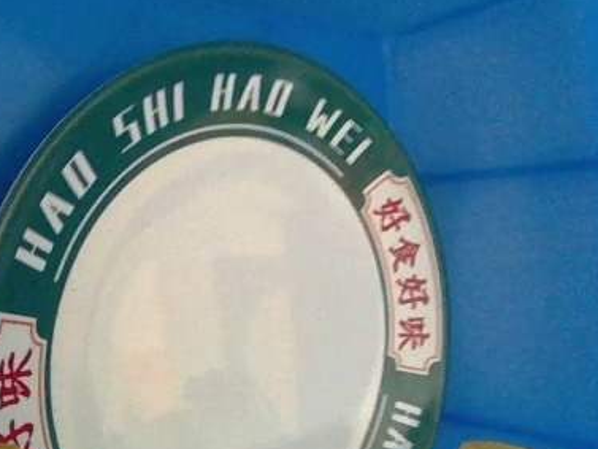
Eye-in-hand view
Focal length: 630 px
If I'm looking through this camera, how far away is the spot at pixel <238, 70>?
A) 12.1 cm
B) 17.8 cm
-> B
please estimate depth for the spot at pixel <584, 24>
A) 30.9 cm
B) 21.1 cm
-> B
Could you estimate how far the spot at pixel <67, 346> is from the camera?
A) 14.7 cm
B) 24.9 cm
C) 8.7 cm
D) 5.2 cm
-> A
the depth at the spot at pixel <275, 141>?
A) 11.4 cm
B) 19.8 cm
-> B
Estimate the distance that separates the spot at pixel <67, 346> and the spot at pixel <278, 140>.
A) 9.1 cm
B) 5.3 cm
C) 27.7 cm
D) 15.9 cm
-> A
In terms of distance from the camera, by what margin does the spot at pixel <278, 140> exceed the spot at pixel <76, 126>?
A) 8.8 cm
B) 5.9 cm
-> B
